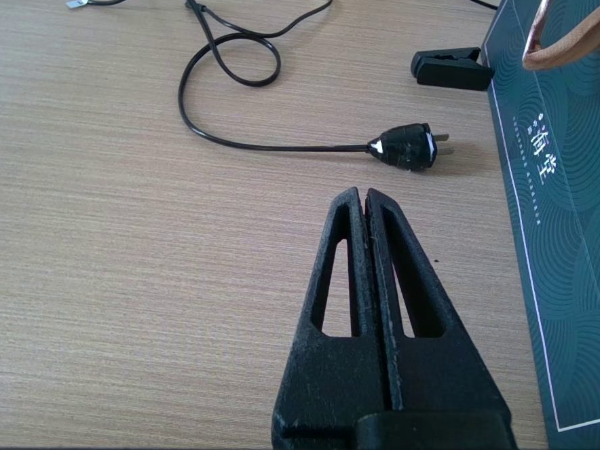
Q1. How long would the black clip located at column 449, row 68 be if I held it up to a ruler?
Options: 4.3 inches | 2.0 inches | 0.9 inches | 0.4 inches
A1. 2.0 inches

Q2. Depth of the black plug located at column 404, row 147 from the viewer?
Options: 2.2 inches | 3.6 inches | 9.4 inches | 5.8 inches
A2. 9.4 inches

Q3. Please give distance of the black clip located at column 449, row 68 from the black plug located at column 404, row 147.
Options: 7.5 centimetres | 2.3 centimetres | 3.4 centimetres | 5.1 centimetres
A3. 7.5 centimetres

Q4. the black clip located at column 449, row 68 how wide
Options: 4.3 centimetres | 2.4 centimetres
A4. 2.4 centimetres

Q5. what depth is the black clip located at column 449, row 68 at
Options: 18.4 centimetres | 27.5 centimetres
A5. 27.5 centimetres

